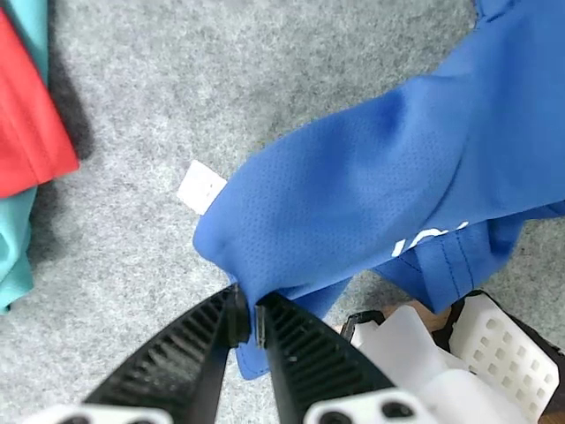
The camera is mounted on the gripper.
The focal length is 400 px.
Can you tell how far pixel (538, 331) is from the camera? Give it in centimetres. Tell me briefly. From the viewpoint of this photo, pixel (538, 331) is 19.4 centimetres away.
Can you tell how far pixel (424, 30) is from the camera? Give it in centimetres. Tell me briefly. From the viewpoint of this photo, pixel (424, 30) is 15.4 centimetres away.
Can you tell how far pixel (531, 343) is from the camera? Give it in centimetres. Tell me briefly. From the viewpoint of this photo, pixel (531, 343) is 18.1 centimetres away.
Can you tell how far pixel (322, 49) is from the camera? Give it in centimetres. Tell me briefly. From the viewpoint of this photo, pixel (322, 49) is 15.9 centimetres away.
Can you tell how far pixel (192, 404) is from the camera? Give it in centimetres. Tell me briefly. From the viewpoint of this photo, pixel (192, 404) is 7.8 centimetres away.
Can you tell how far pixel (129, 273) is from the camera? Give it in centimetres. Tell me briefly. From the viewpoint of this photo, pixel (129, 273) is 20.0 centimetres away.
